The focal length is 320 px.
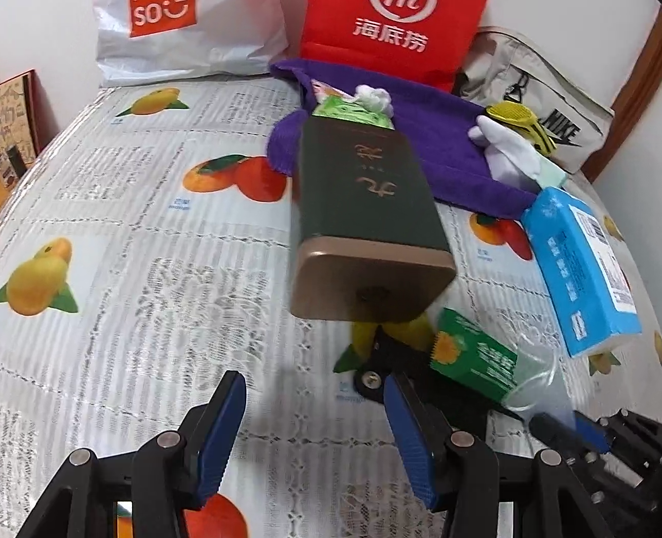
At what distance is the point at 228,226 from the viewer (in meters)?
0.204

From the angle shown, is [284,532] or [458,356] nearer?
[284,532]

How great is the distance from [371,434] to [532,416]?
103 millimetres

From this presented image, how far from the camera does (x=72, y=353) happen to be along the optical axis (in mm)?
130

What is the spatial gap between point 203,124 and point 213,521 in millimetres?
317

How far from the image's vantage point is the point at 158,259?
0.583ft

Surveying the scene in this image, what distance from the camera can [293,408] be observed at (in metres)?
0.148

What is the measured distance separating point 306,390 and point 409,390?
72 mm

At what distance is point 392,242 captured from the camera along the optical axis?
14.3cm

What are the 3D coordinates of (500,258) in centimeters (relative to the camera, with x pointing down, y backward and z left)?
(-1.2, -25.4, -15.1)

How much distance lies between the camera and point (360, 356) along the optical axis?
0.174 m

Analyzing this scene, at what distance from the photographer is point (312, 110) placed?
27.5 cm

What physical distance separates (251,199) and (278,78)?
0.778 ft

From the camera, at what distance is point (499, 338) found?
20.4 cm

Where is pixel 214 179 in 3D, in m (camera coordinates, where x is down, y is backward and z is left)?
(-0.071, -0.227, 0.090)

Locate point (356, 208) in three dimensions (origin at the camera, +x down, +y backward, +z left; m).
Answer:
(-0.029, -0.150, -0.013)

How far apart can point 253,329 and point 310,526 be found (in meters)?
0.110

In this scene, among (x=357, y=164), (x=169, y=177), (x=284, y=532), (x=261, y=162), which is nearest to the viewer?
(x=284, y=532)

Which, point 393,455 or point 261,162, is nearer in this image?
point 393,455

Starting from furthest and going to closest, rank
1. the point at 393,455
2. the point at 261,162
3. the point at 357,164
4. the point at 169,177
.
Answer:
the point at 261,162 → the point at 169,177 → the point at 357,164 → the point at 393,455

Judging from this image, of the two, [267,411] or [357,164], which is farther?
[357,164]

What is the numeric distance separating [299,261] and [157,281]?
3.79 inches

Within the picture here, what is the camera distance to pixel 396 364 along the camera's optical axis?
17.3 centimetres
